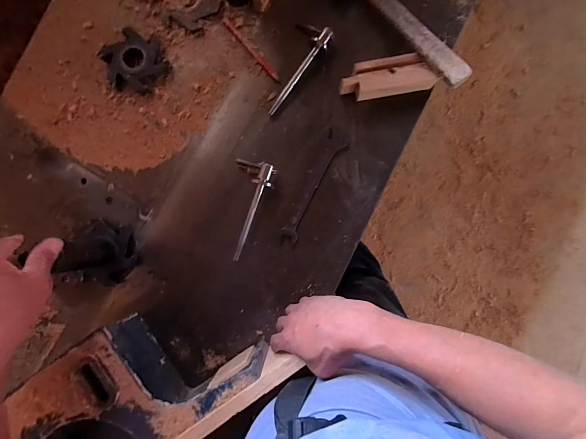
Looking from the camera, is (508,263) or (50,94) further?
(508,263)

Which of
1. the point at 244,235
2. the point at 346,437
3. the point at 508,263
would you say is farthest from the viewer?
the point at 508,263

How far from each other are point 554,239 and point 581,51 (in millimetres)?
808

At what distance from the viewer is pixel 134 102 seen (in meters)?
0.554

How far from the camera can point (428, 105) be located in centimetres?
128.2

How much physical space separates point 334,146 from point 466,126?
103.6 centimetres

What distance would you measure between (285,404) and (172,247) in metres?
0.328

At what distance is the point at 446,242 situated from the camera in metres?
1.319

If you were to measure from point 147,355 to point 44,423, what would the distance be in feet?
0.464

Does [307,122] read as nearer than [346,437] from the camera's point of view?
No

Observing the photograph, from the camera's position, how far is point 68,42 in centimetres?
56.9

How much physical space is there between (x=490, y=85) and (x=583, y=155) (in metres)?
0.476

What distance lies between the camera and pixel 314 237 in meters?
0.542

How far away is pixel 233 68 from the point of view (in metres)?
0.556

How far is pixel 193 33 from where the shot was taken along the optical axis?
0.557 metres

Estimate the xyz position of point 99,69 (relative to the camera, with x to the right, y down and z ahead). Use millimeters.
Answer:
(-349, -271, 563)

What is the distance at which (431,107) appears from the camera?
128.0 cm

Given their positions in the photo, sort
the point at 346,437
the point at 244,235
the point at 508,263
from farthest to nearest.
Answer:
1. the point at 508,263
2. the point at 244,235
3. the point at 346,437

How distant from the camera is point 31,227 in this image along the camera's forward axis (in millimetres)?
553

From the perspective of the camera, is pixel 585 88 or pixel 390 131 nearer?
pixel 390 131

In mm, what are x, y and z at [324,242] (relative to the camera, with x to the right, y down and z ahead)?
(55, 40, 542)

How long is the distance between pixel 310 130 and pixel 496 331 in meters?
1.246

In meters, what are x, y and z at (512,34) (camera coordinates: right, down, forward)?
(0.925, -0.780, 1.314)
